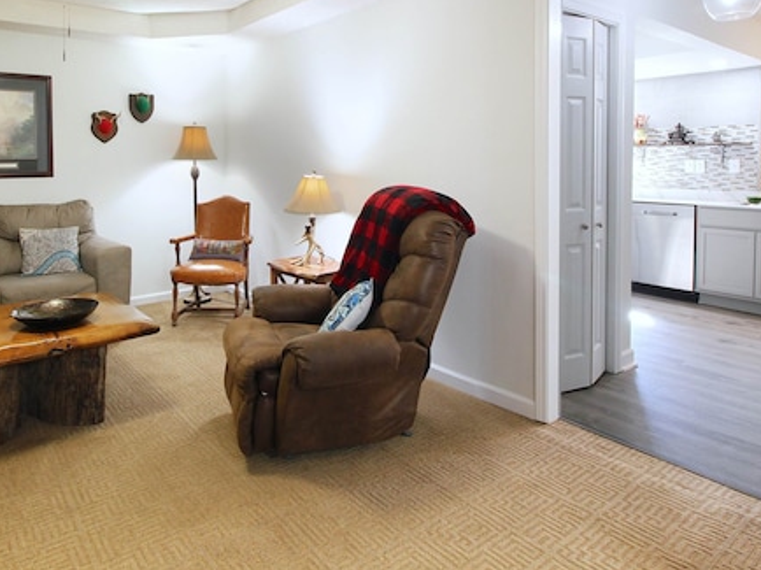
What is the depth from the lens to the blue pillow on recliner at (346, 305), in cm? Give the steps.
Opposite edges: (372, 280), (335, 331)
Actual span across the view ≈ 28.4 cm
Apparent span = √((372 − 335)² + (331 − 280)²) = 63 px
Focal length ≈ 590 px
Depth = focal length × actual span / apparent span = 590 × 28.4 / 63 = 266.0 cm
